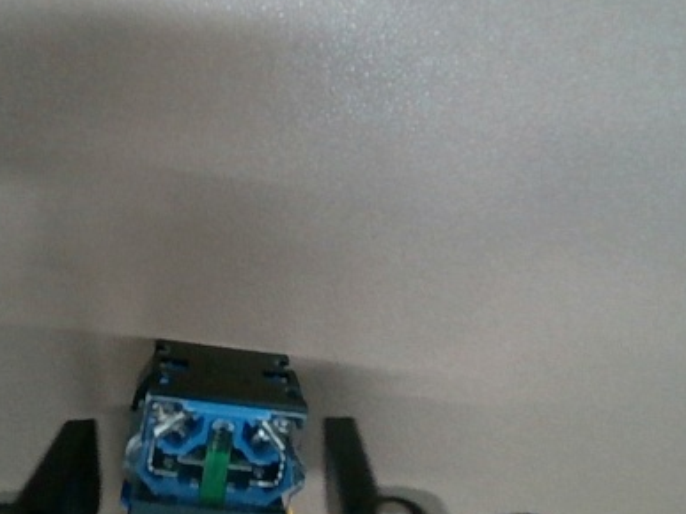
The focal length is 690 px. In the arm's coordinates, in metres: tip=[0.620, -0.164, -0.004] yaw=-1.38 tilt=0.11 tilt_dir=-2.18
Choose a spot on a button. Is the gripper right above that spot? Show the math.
Button: pixel (213, 456)
Going straight down, the gripper lands at: (209, 450)
Offset right in the picture ≈ 0.001 m
Offset up in the picture ≈ 0.014 m
Picture right, in the arm's axes = (cos(yaw), sin(yaw)) = (cos(-1.38), sin(-1.38)) = (0.190, -0.982)
Picture up, in the arm's axes = (-sin(yaw), cos(yaw)) = (0.982, 0.190)
Move = offset right × picture right + offset up × picture up = 0.001 × (0.190, -0.982) + 0.014 × (0.982, 0.190) = (0.014, 0.002) m
Target = tip + move = (0.620, -0.164) + (0.014, 0.002) = (0.634, -0.162) m
Length of the move = √(0.014² + 0.002²) = 0.014 m
Lined up (within 0.02 m)? 0.014 < 0.02, so yes
